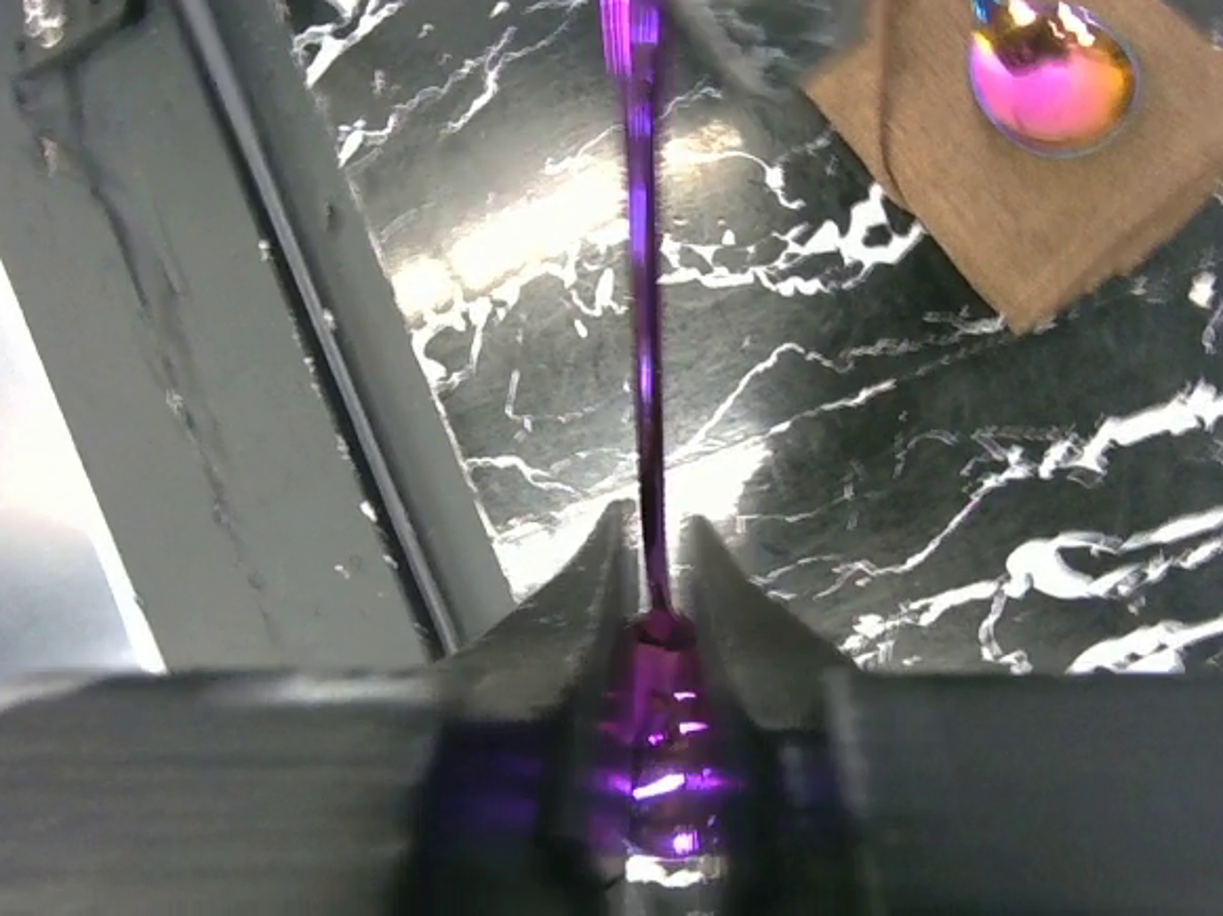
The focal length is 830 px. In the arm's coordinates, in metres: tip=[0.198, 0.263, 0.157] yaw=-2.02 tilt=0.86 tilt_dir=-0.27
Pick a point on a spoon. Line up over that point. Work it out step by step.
Spoon: at (1055, 83)
Where the gripper would land: (742, 461)
Offset right in the image ≈ 0.094 m
Offset up in the image ≈ 0.112 m
Image right, in the arm's axes = (cos(yaw), sin(yaw)) = (cos(-2.02), sin(-2.02)) = (-0.434, -0.901)
Image up, in the arm's axes = (-sin(yaw), cos(yaw)) = (0.901, -0.434)
Move = offset right × image right + offset up × image up = 0.094 × (-0.434, -0.901) + 0.112 × (0.901, -0.434) = (0.060, -0.133) m
Target = tip + move = (0.198, 0.263) + (0.060, -0.133) = (0.258, 0.130) m
Distance to move = √(0.060² + (-0.133)²) = 0.146 m
Lined up before moving (within 0.02 m)? 0.146 ≥ 0.02, so no
